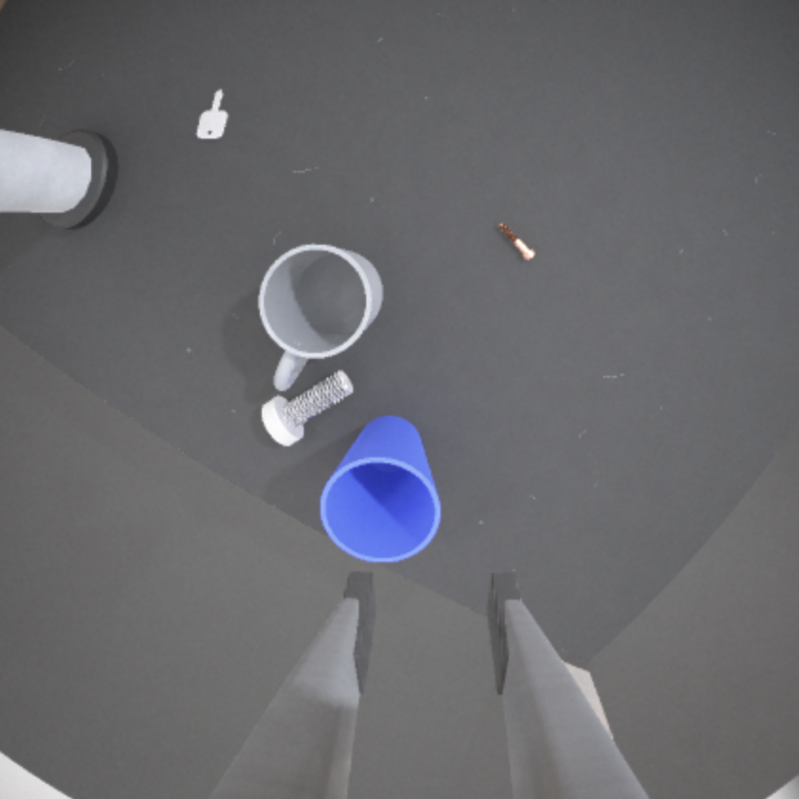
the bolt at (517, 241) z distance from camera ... 316 mm.
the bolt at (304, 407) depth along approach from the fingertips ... 229 mm.
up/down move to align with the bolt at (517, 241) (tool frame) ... 99 mm up.
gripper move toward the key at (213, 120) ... 170 mm to the left, 211 mm up and 256 mm forward.
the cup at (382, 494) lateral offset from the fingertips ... 39 mm to the left.
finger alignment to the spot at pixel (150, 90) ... 234 mm to the left and 257 mm up.
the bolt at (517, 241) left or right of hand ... Right.
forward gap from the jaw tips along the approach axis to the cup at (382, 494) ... 220 mm.
